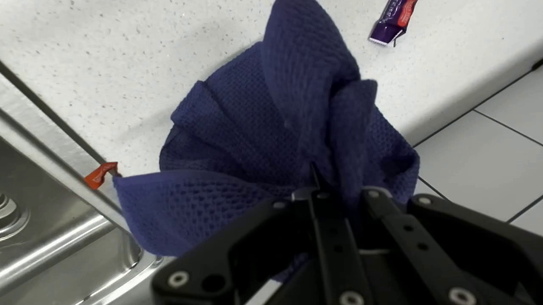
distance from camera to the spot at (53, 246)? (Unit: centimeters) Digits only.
44.5
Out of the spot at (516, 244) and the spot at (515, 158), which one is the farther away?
spot at (515, 158)
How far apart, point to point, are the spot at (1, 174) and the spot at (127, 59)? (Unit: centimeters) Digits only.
20.1
